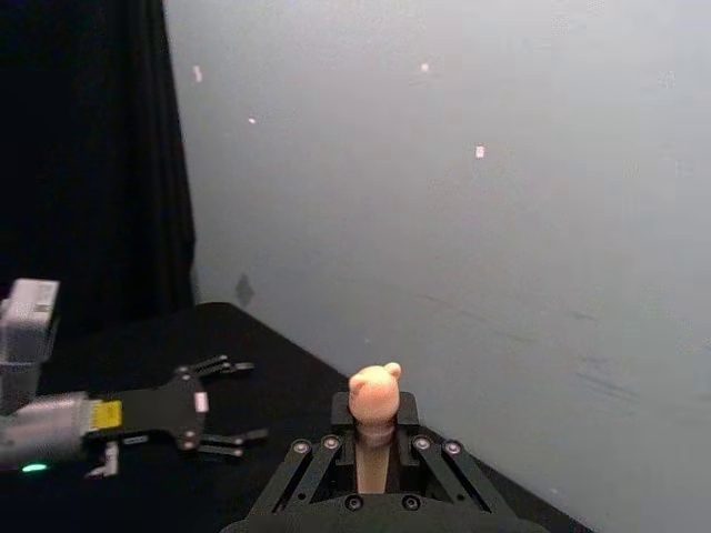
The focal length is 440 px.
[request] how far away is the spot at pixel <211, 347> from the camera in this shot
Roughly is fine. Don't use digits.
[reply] Seventy-five centimetres
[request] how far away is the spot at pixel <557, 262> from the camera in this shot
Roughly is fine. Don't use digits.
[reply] Forty-two centimetres
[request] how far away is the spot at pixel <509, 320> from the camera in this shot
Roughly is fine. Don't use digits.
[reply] Forty-seven centimetres
